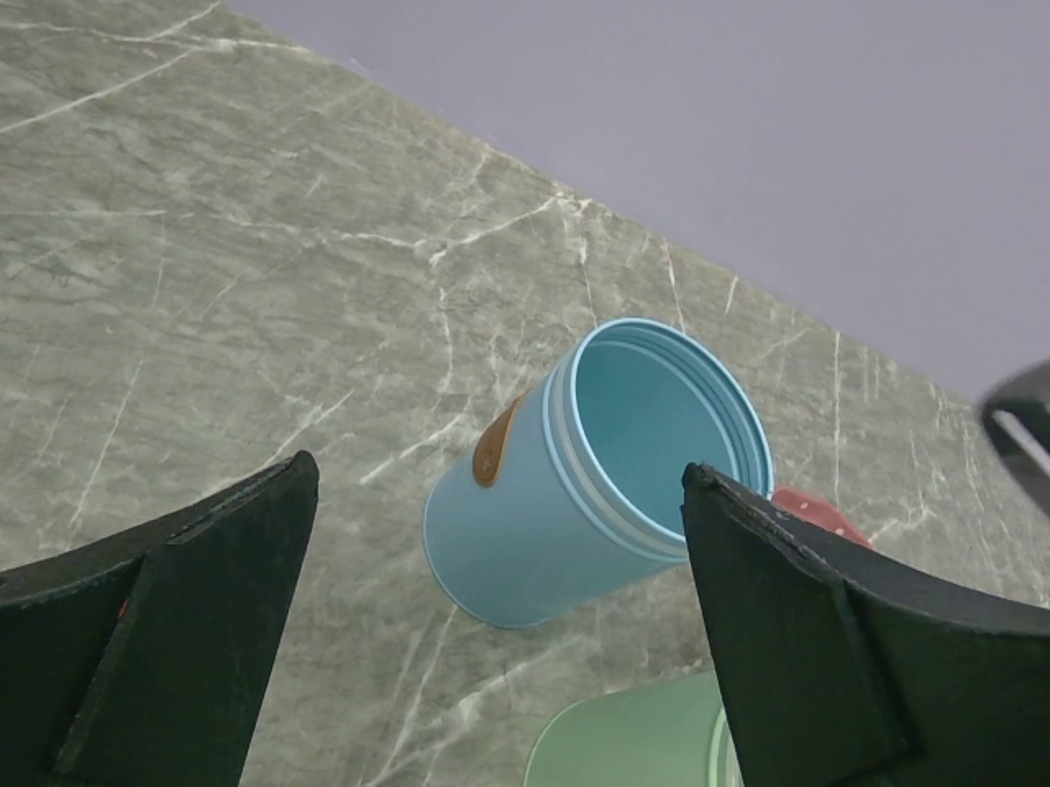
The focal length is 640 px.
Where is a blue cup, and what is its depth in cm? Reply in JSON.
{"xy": [552, 517], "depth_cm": 26.2}
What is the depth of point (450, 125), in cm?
54.1
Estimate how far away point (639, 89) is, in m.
0.515
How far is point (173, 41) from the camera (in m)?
0.436
